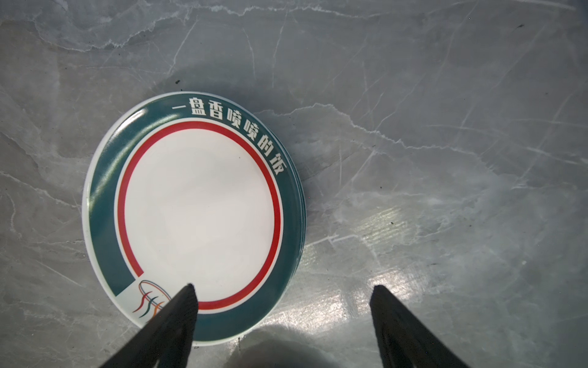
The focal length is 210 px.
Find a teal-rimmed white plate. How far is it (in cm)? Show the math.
Pixel: (197, 204)
Opposite edges: (85, 179), (302, 254)
Apparent span = sqrt((302 - 85)**2 + (254 - 179)**2) = 230 px
True span ~ 18.5 cm
Depth = focal length * true span / apparent span = 210 * 18.5 / 230 = 16.9 cm
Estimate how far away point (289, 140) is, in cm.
17.9
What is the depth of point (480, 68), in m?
0.156
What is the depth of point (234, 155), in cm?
16.6
